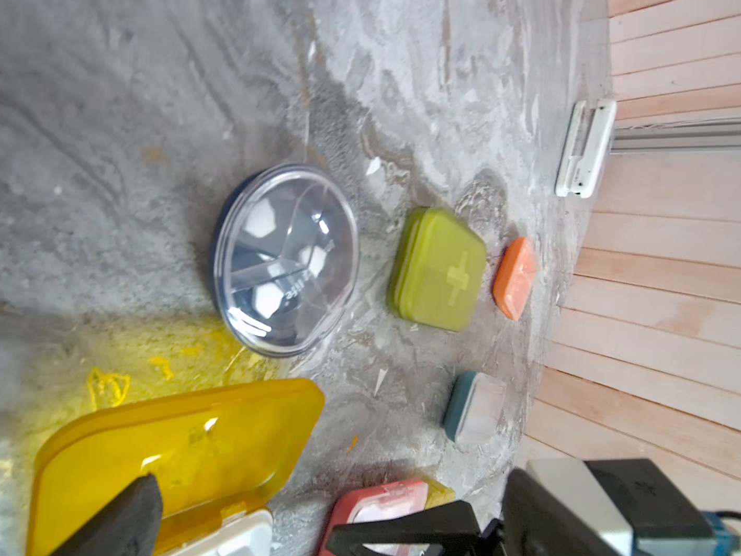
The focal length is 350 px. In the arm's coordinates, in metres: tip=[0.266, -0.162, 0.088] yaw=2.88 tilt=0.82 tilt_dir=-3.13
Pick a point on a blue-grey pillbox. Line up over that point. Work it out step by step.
Blue-grey pillbox: pixel (475, 408)
Going straight down, the gripper lands at: (211, 392)
Gap right in the picture: about 0.250 m
Gap up in the picture: about -0.119 m
Picture right, in the arm's axes = (cos(yaw), sin(yaw)) = (cos(2.88), sin(2.88)) = (-0.966, 0.259)
Picture up, in the arm's axes = (-sin(yaw), cos(yaw)) = (-0.259, -0.966)
Move = gap right * picture right + gap up * picture up = 0.250 * (-0.966, 0.259) + (-0.119) * (-0.259, -0.966) = (-0.211, 0.180) m
New position = tip + move = (0.266, -0.162) + (-0.211, 0.180) = (0.055, 0.018) m
Length of the move = sqrt((-0.211)^2 + 0.180^2) = 0.277 m
Lined up before moving (within 0.02 m)? 0.277 >= 0.02, so no
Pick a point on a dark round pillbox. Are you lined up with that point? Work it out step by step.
Dark round pillbox: pixel (284, 261)
Going straight down, the gripper lands at: (211, 392)
Gap right in the picture: about 0.036 m
Gap up in the picture: about 0.044 m
Picture right, in the arm's axes = (cos(yaw), sin(yaw)) = (cos(2.88), sin(2.88)) = (-0.966, 0.259)
Picture up, in the arm's axes = (-sin(yaw), cos(yaw)) = (-0.259, -0.966)
Move = gap right * picture right + gap up * picture up = 0.036 * (-0.966, 0.259) + 0.044 * (-0.259, -0.966) = (-0.046, -0.033) m
New position = tip + move = (0.266, -0.162) + (-0.046, -0.033) = (0.220, -0.195) m
Length of the move = sqrt((-0.046)^2 + (-0.033)^2) = 0.057 m
Lined up (within 0.02 m)? 0.057 >= 0.02, so no
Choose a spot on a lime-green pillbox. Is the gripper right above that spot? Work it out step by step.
Lime-green pillbox: pixel (437, 271)
Going straight down, the gripper lands at: (211, 392)
Gap right in the picture: about 0.148 m
Gap up in the picture: about 0.023 m
Picture right, in the arm's axes = (cos(yaw), sin(yaw)) = (cos(2.88), sin(2.88)) = (-0.966, 0.259)
Picture up, in the arm's axes = (-sin(yaw), cos(yaw)) = (-0.259, -0.966)
Move = gap right * picture right + gap up * picture up = 0.148 * (-0.966, 0.259) + 0.023 * (-0.259, -0.966) = (-0.149, 0.016) m
New position = tip + move = (0.266, -0.162) + (-0.149, 0.016) = (0.117, -0.146) m
Length of the move = sqrt((-0.149)^2 + 0.016^2) = 0.150 m
Lined up (within 0.02 m)? 0.150 >= 0.02, so no
